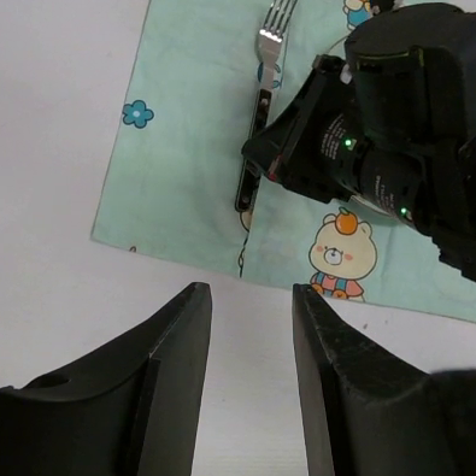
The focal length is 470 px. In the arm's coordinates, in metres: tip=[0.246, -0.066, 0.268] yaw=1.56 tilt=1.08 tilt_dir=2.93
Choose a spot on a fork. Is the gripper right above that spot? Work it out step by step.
Fork: at (265, 77)
Where the gripper would land: (153, 306)
Error right in the picture ~ 0.097 m
Error up in the picture ~ 0.215 m
Picture right, in the arm's axes = (cos(yaw), sin(yaw)) = (cos(1.56), sin(1.56)) = (0.011, 1.000)
Picture up, in the arm's axes = (-sin(yaw), cos(yaw)) = (-1.000, 0.011)
Move = error right * picture right + error up * picture up = 0.097 * (0.011, 1.000) + 0.215 * (-1.000, 0.011) = (-0.214, 0.099) m
New position = tip + move = (0.246, -0.066) + (-0.214, 0.099) = (0.032, 0.033) m
Length of the move = sqrt((-0.214)**2 + 0.099**2) = 0.236 m
Lined up (within 0.02 m)? 0.236 >= 0.02, so no
